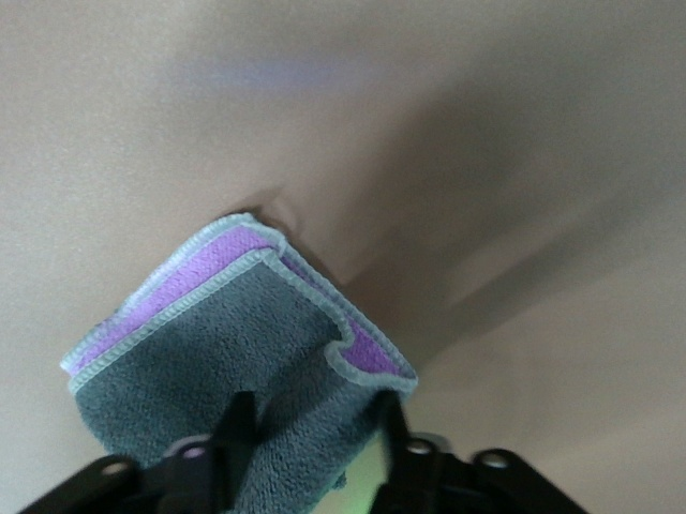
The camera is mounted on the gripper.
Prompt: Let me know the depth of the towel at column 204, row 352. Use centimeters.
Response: roughly 15.6 cm

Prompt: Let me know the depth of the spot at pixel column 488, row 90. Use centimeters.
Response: roughly 11.8 cm

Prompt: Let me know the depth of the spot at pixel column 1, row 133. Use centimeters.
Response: roughly 13.4 cm

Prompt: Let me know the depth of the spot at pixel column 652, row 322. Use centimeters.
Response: roughly 16.2 cm

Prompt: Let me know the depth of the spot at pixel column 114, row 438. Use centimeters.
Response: roughly 15.9 cm

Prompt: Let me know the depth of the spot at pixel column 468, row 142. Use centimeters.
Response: roughly 12.7 cm

